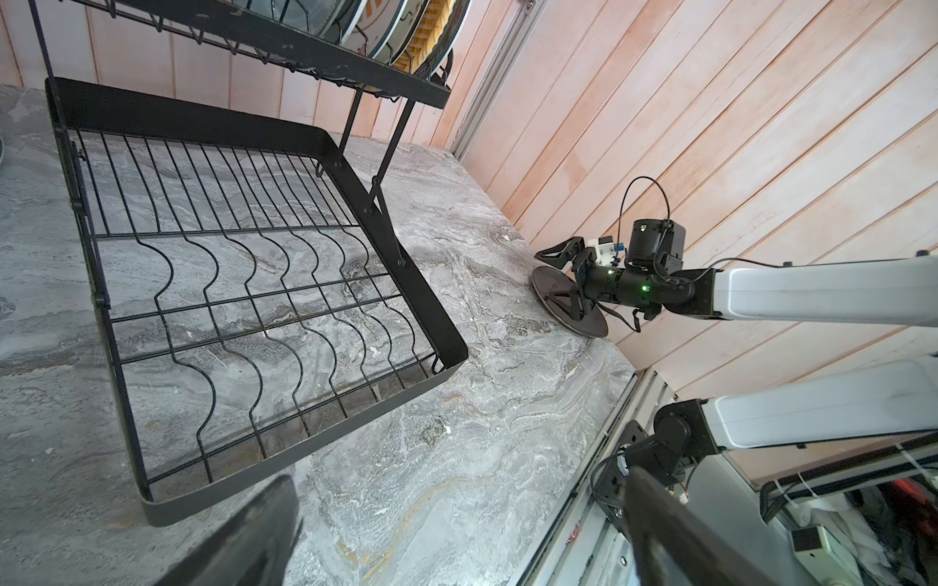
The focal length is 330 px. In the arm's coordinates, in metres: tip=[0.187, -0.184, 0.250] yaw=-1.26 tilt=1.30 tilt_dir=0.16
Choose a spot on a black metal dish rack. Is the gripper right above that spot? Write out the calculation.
Black metal dish rack: at (239, 240)
Spot straight below the gripper: below the picture
Error right in the picture: about -0.170 m
Error up in the picture: about 0.301 m
Picture right, in the arm's axes = (cos(yaw), sin(yaw)) = (cos(-1.26), sin(-1.26)) = (0.306, -0.952)
Picture up, in the arm's axes = (-sin(yaw), cos(yaw)) = (0.952, 0.306)
Move = error right * picture right + error up * picture up = -0.170 * (0.306, -0.952) + 0.301 * (0.952, 0.306) = (0.235, 0.254) m
New position = tip + move = (0.187, -0.184) + (0.235, 0.254) = (0.422, 0.070) m
Distance to move = sqrt(0.235^2 + 0.254^2) = 0.346 m
Lined up (within 0.02 m)? 0.346 >= 0.02, so no
